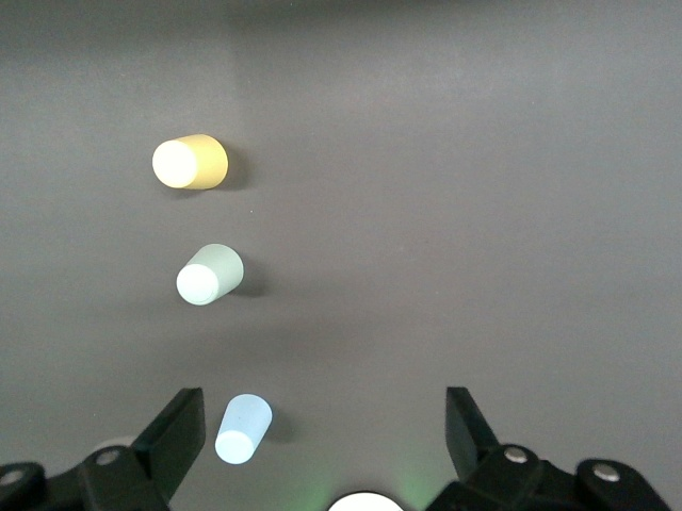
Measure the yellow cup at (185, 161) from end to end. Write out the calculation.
Actual size: about 10.2 cm
Edges: (152, 161), (227, 161)
Size in the image = 227 - 152 = 75 px
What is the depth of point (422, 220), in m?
0.590
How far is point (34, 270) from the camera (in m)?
0.629
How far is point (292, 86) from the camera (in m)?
0.550
